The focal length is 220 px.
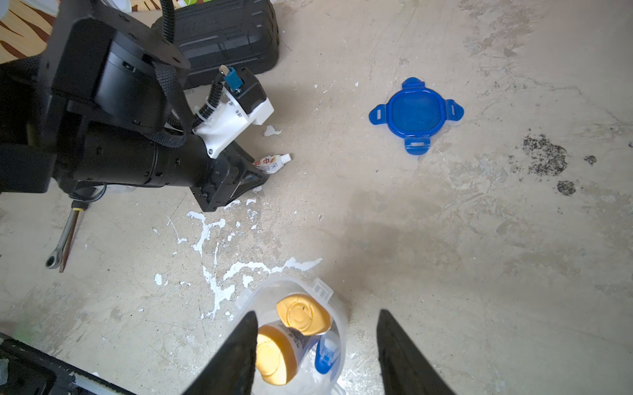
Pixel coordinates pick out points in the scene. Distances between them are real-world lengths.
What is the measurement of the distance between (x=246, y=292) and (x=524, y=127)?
43.1cm

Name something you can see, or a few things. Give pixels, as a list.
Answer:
- unlidded tumbler (328,297)

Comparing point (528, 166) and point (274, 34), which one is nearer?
point (528, 166)

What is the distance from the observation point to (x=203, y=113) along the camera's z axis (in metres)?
0.227

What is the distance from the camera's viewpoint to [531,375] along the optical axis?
22.0 centimetres

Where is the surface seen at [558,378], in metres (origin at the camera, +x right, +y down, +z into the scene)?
(0.238, 0.165, 0.216)

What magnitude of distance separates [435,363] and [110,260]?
47.7 centimetres

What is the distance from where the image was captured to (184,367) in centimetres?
28.3

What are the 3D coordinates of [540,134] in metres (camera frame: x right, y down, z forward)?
(0.301, -0.078, 0.295)

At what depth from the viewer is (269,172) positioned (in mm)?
352

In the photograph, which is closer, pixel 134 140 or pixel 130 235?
pixel 134 140

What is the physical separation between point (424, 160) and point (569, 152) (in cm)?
17.1

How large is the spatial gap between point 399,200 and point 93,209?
1.704ft

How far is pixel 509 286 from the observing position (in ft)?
0.811

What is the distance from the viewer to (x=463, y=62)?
0.355m

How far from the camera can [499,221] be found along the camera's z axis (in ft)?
0.887

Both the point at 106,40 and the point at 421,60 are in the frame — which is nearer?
the point at 106,40

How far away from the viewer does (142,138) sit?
19.4 cm
